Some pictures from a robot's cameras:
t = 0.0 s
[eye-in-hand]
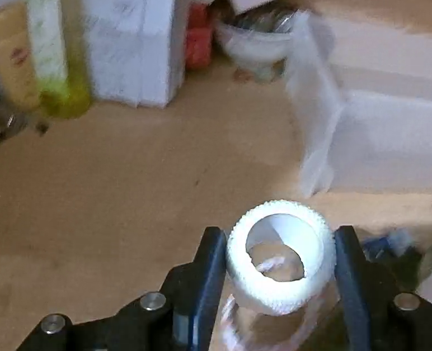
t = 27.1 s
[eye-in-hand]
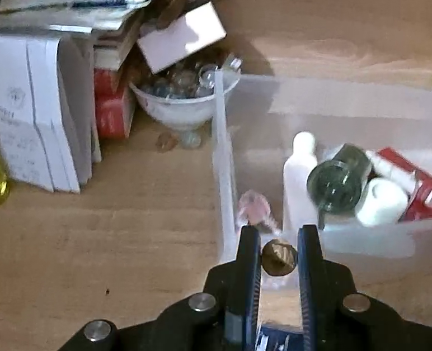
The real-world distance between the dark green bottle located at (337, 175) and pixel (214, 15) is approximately 0.168 m.
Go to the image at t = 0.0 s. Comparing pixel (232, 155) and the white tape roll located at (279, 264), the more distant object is pixel (232, 155).
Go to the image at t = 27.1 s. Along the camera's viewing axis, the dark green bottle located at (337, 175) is 0.230 m out.
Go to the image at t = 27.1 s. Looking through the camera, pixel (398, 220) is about 0.237 m away.
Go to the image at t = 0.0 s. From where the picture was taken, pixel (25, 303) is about 0.170 m away.
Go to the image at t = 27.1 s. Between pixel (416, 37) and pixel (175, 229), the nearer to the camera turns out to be pixel (175, 229).
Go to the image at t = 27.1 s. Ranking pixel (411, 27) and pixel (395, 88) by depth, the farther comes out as pixel (411, 27).
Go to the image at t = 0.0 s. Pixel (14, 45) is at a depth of 0.238 m.
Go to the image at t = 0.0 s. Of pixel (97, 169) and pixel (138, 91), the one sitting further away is pixel (138, 91).
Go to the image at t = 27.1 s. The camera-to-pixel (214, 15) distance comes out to 0.270 m.
